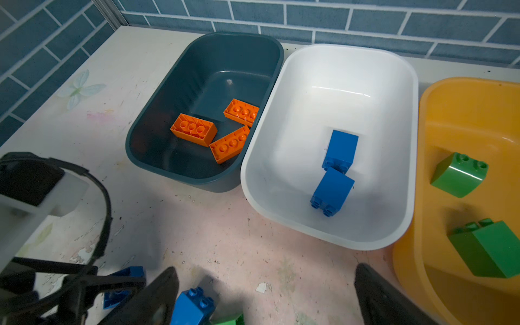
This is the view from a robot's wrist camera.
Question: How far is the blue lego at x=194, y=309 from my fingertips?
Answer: 134 millimeters

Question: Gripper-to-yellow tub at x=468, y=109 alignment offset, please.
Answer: right by 257 millimeters, up by 49 millimeters

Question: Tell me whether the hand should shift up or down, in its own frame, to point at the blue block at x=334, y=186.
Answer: down

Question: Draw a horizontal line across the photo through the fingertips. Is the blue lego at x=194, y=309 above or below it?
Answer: below

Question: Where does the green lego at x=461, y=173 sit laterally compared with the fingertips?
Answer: right by 220 millimeters

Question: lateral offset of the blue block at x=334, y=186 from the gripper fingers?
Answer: right by 82 millimeters

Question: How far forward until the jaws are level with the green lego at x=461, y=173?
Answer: 115 millimeters

